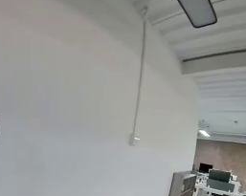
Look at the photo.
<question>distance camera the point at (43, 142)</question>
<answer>Measured from the camera, the point at (43, 142) is 20.6 inches away.</answer>
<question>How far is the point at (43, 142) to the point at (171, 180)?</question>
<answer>The point at (171, 180) lies at a distance from the point at (43, 142) of about 60.1 inches.</answer>
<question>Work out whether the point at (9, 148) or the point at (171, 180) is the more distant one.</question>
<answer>Of the point at (9, 148) and the point at (171, 180), the one sitting further away is the point at (171, 180).</answer>
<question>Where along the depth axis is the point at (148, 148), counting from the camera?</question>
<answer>In camera coordinates, the point at (148, 148) has a depth of 43.7 inches.</answer>
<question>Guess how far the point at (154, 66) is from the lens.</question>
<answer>The camera is separated from the point at (154, 66) by 49.4 inches.</answer>
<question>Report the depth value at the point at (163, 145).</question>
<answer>The camera depth at the point at (163, 145) is 51.7 inches.</answer>
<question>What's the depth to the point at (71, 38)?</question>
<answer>Along the camera's viewing axis, the point at (71, 38) is 27.1 inches out.</answer>
